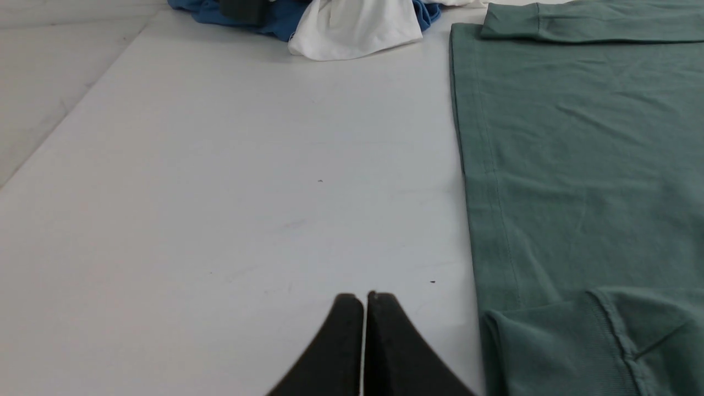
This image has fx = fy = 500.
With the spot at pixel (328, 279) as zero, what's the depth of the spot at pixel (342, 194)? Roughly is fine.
6 cm.
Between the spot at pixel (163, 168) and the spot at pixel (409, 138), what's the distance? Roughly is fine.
20 cm.
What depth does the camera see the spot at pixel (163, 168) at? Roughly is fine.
40 cm.
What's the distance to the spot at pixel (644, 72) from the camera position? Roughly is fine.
44 cm.
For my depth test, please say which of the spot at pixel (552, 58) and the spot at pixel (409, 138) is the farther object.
The spot at pixel (552, 58).
